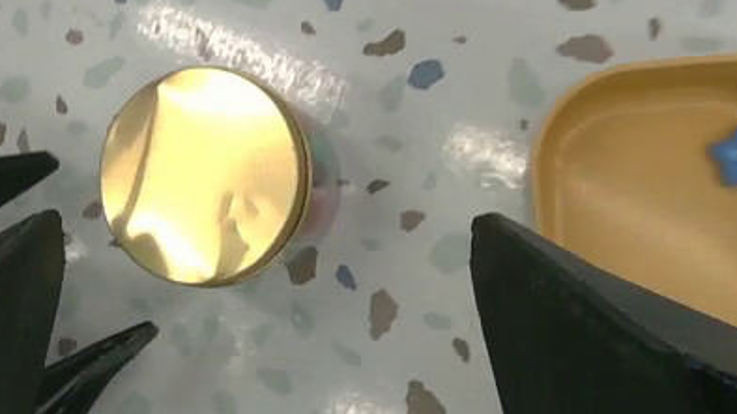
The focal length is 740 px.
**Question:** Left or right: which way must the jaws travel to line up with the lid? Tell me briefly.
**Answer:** For the lid, it's left.

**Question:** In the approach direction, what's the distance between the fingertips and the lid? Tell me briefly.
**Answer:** Around 8.3 cm to go.

